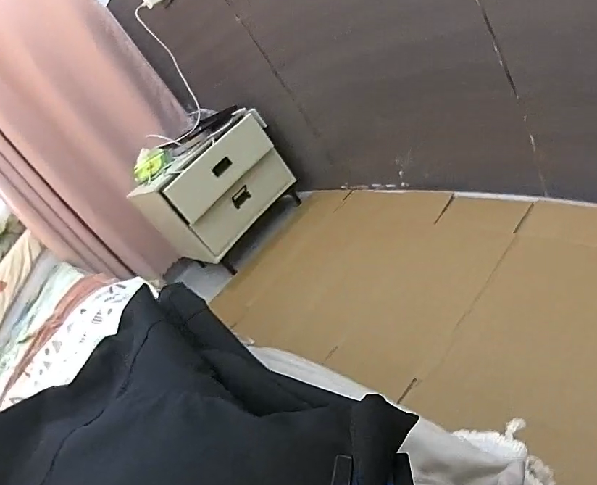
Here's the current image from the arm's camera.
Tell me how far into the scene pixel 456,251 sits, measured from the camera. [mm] Approx. 987 mm
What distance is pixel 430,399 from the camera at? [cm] Approx. 71.9 cm
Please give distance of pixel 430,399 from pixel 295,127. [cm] Approx. 104.3 cm
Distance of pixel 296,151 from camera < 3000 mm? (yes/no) Yes
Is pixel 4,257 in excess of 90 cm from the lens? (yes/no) Yes
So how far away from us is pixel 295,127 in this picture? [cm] Approx. 148.5 cm
